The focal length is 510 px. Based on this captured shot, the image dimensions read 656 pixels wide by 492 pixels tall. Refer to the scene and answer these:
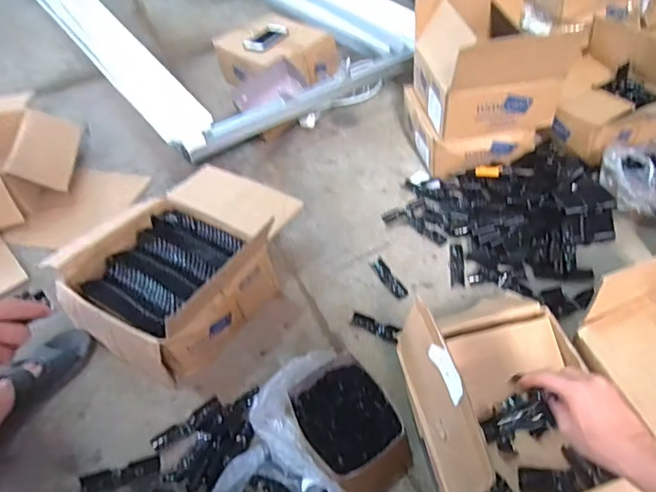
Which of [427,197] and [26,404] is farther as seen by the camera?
[427,197]

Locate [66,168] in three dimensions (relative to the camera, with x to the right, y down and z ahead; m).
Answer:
(-0.664, -0.198, 1.465)

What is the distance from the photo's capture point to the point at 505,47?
109.3cm

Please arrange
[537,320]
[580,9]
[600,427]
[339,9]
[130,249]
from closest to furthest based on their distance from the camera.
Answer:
[600,427], [537,320], [130,249], [580,9], [339,9]

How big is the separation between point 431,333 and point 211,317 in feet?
1.51

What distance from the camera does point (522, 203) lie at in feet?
3.79

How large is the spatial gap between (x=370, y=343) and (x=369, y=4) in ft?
4.66

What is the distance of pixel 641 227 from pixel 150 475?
3.780ft

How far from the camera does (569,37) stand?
3.502 feet

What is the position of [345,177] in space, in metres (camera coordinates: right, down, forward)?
(0.057, -0.193, 1.448)

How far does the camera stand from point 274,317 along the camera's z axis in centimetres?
112.1

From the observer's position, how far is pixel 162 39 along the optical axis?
2.17 meters

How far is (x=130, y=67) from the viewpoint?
1.59 m

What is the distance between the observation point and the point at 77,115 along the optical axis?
1.85m

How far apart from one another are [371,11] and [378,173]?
2.721 ft

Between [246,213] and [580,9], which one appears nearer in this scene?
[246,213]

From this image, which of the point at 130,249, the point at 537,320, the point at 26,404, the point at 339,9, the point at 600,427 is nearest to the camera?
the point at 600,427

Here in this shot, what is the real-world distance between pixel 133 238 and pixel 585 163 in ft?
3.70

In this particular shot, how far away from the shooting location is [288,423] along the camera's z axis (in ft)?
2.87

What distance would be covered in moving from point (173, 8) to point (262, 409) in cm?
202.7

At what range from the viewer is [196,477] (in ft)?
2.85

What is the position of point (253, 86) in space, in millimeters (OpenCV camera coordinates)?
(-210, -474, 1591)

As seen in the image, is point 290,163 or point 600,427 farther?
point 290,163
